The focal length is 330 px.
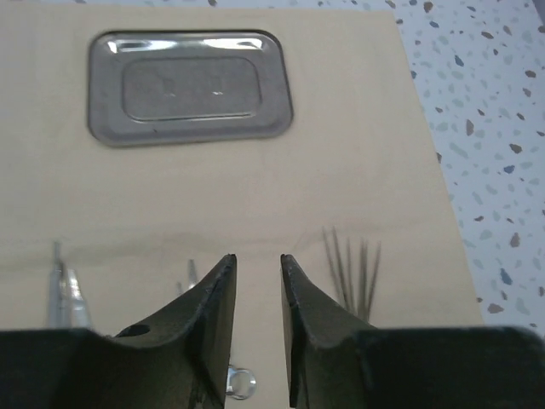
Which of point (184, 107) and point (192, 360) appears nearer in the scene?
point (192, 360)

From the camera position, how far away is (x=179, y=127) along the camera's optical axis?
0.400 metres

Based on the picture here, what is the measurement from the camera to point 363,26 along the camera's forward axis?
0.496 m

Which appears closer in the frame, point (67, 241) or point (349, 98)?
point (67, 241)

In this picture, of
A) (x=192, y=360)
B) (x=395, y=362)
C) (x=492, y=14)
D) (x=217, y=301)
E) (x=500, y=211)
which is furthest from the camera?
(x=492, y=14)

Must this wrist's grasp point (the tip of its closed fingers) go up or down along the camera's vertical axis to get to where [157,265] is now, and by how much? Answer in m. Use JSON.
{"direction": "down", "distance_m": 0.037}

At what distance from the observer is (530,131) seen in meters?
0.487

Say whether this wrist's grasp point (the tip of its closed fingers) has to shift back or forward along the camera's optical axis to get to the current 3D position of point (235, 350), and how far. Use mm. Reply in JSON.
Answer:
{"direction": "forward", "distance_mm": 188}

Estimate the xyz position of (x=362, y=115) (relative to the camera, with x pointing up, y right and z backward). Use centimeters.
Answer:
(12.4, 11.3, -44.6)

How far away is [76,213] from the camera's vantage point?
353 millimetres

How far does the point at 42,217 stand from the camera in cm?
34.7

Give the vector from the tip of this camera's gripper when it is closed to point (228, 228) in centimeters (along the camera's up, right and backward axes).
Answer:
(0.0, -4.7, -22.5)

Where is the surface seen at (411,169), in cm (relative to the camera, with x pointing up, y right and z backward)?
(4.9, 17.5, -43.2)

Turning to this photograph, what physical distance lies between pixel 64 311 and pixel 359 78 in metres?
0.455

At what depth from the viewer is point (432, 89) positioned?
1.581ft

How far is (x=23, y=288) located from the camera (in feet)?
1.069

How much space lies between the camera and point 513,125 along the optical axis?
485mm

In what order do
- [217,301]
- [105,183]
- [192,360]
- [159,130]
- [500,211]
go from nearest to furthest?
[192,360]
[217,301]
[105,183]
[159,130]
[500,211]

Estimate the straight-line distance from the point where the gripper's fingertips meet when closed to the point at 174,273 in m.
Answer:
0.231

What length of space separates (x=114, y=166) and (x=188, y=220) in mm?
105

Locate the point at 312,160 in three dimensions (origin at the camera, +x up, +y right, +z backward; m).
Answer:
(0.058, 0.042, -0.414)

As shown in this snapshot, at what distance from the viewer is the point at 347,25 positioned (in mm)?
492

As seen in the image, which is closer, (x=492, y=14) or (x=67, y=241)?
(x=67, y=241)

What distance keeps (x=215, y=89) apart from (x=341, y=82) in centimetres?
17.3

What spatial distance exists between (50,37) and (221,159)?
0.269 metres

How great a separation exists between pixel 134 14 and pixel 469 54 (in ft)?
1.638

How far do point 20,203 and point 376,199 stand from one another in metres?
0.400
